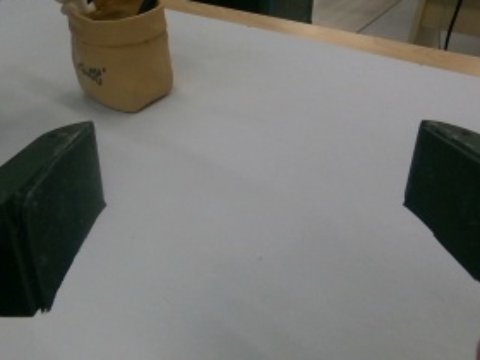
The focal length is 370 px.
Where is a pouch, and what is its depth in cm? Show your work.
Position in the image: (120, 52)
Edges: (72, 55), (167, 43)
Size in the image = sqrt((167 - 72)^2 + (55 - 43)^2) = 96 px
Real size: about 7.7 cm
Distance from the camera = focal length * real size / size in the image = 370 * 7.7 / 96 = 29.7 cm
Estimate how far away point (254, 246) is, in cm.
19.8
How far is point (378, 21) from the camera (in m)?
2.450
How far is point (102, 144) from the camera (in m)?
0.273
